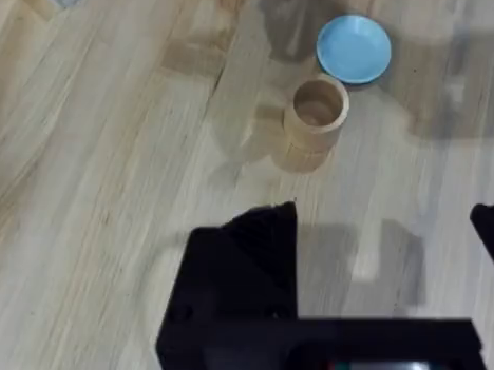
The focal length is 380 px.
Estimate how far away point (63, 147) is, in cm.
37.4
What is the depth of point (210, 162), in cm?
37.9
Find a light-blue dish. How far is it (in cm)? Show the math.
Pixel: (354, 41)
Edges: (317, 49), (391, 49)
Size in the image = 391 - 317 = 74 px
True size ≈ 7.8 cm
Distance from the camera = focal length × true size / size in the image = 380 × 7.8 / 74 = 40.1 cm
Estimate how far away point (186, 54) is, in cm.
40.2
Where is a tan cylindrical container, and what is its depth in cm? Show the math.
Pixel: (316, 113)
Edges: (302, 147), (330, 77)
Size in the image = √((330 - 302)² + (147 - 77)²) = 75 px
True size ≈ 6.9 cm
Distance from the camera = focal length × true size / size in the image = 380 × 6.9 / 75 = 35.0 cm
